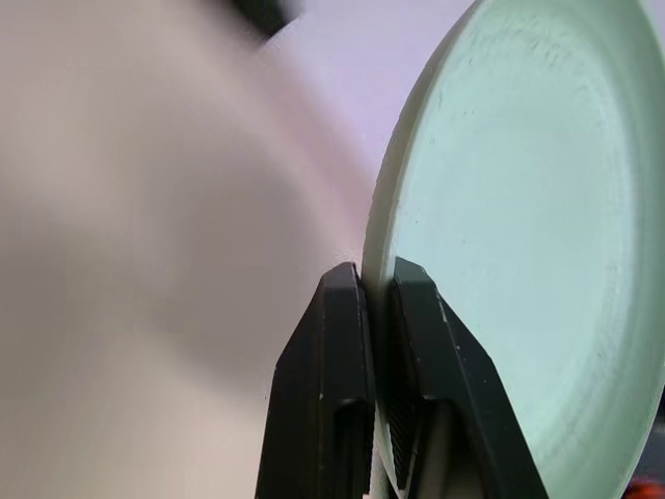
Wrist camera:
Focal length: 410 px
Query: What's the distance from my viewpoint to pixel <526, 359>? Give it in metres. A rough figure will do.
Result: Estimated at 0.15 m.
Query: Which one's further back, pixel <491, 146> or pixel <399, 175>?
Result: Pixel <491, 146> is more distant.
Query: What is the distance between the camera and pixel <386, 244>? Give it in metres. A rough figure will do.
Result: It's 0.08 m away.
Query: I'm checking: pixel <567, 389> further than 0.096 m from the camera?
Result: Yes.
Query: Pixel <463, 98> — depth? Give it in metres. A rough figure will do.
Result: 0.12 m from the camera.
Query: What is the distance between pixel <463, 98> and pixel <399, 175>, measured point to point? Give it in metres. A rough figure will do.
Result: It comes to 0.06 m.
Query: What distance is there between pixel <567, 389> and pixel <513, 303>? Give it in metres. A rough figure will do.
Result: Around 0.06 m, point to point.
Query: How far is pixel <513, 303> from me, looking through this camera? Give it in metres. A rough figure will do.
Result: Somewhere near 0.14 m.
